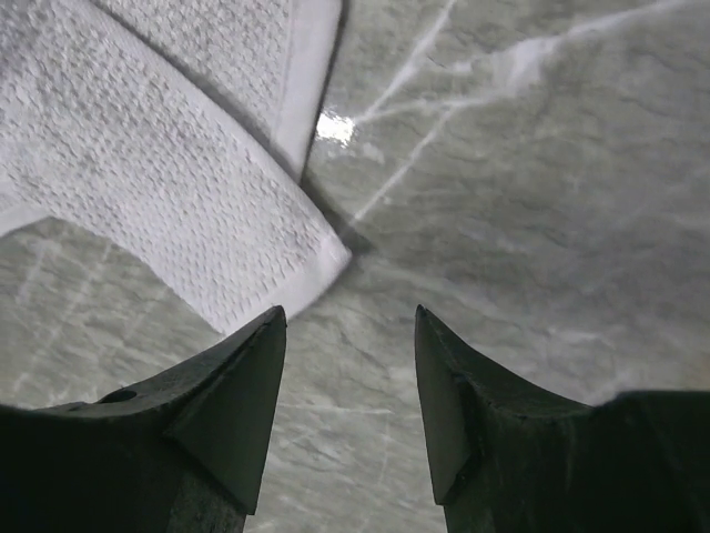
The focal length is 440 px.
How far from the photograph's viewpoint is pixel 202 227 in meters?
0.19

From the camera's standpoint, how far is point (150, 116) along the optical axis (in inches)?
6.54

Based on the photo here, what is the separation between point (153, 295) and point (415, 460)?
0.17 metres

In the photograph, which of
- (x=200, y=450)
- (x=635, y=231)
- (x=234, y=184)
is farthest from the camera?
(x=234, y=184)

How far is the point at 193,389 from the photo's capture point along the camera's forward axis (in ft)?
0.26

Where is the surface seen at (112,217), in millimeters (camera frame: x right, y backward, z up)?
(-114, -197, 21)

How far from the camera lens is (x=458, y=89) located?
137 mm

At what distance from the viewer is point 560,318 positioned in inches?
6.61

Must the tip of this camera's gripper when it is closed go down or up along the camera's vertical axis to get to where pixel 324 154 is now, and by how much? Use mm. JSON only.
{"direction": "up", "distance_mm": 59}

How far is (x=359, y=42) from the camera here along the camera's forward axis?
0.14m

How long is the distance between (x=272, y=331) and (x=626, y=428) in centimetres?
10.7

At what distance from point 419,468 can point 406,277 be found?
12.6cm

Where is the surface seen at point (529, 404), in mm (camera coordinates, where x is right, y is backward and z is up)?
(27, -70, -22)

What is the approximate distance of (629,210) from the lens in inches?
5.52

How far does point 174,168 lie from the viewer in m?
0.18

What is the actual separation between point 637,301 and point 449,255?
68mm

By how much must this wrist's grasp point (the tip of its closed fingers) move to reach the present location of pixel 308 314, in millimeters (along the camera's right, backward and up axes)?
(-20, -56, -5)

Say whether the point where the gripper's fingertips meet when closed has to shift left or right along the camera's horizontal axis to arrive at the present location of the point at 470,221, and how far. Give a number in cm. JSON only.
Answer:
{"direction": "right", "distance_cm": 4.4}

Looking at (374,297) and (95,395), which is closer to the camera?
(374,297)

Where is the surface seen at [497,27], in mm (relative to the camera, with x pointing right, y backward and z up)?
(39, -125, 69)

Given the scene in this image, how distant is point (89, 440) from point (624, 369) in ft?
0.60

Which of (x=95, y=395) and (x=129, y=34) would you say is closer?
(x=129, y=34)

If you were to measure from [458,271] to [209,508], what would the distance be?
0.12 m

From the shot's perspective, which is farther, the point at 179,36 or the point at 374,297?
the point at 374,297

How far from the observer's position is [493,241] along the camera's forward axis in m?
0.16

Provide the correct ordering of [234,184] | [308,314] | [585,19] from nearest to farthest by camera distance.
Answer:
[585,19] → [234,184] → [308,314]

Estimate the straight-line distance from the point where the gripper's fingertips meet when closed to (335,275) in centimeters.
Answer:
3.6
